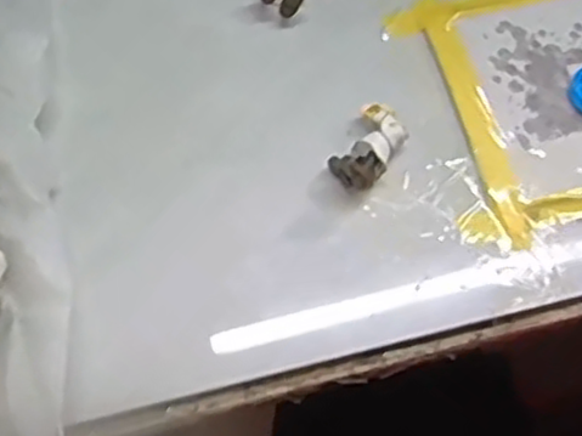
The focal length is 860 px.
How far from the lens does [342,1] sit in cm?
46.3

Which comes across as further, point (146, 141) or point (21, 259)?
point (146, 141)

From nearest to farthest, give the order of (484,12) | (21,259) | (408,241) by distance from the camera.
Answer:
(21,259) → (408,241) → (484,12)

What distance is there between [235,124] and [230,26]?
6.0 centimetres

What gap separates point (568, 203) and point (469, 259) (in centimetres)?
5.7

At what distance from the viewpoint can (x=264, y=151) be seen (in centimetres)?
42.9

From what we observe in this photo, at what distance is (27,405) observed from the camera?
354mm

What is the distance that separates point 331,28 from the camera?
0.46 m

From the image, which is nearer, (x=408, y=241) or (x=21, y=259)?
(x=21, y=259)

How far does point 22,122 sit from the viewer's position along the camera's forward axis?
0.41m

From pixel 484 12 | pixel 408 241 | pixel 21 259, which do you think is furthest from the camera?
pixel 484 12

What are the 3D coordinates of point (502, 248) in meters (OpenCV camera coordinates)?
(0.100, 0.014, 0.407)

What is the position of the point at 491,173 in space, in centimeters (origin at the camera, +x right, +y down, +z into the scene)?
(9.8, -2.2, 42.0)

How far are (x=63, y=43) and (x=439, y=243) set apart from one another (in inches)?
8.49

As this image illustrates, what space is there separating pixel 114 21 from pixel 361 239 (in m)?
0.17

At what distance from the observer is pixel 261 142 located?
16.99 inches

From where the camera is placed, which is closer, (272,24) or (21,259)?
(21,259)

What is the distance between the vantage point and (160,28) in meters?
0.45

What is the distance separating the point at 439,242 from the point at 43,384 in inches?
7.48

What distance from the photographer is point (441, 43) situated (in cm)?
44.5

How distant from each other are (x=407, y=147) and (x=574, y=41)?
11.0cm

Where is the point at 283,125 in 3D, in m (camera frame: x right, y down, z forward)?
(-0.004, -0.047, 0.438)

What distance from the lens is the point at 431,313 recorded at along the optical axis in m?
0.40
